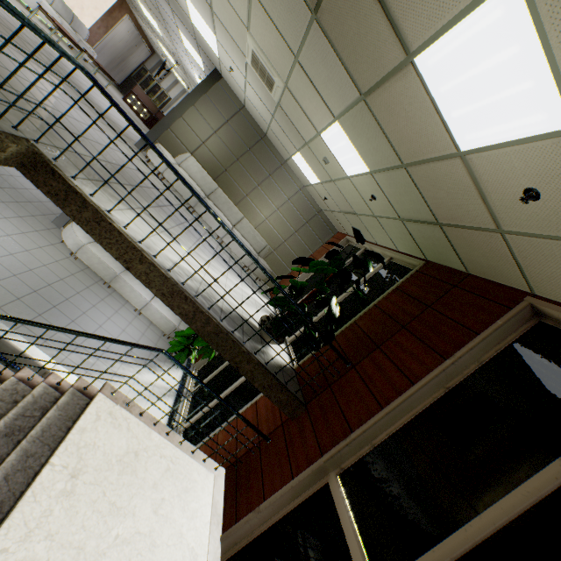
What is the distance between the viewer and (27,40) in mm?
6371

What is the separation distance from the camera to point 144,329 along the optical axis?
8711mm

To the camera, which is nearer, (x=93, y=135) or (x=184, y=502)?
(x=184, y=502)

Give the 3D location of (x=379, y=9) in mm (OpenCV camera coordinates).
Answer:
(848, -2312, 2391)

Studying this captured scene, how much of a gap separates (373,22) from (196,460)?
229 inches

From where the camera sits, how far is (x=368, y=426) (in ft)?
11.5

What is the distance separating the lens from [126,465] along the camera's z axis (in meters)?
3.36

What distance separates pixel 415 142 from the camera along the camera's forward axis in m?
3.22

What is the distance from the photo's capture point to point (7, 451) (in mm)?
2842

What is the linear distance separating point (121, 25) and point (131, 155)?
41.0 ft

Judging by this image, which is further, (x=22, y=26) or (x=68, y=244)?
(x=68, y=244)

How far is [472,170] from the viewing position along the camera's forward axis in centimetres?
279

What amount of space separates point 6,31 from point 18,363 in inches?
253

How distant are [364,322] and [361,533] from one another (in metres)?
3.01

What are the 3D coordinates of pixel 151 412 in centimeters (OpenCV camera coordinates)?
(-307, 313, 665)

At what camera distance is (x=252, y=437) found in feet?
15.8

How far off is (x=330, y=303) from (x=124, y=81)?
2130 cm

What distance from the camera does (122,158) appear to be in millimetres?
6000

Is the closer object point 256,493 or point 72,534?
point 72,534

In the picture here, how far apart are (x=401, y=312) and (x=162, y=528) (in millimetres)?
4342

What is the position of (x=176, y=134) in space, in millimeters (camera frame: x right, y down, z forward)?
(-3148, -4423, 8500)

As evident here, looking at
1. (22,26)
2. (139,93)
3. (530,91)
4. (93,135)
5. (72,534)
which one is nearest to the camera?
(530,91)

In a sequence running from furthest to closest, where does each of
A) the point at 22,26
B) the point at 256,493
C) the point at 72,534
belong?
the point at 256,493 → the point at 72,534 → the point at 22,26
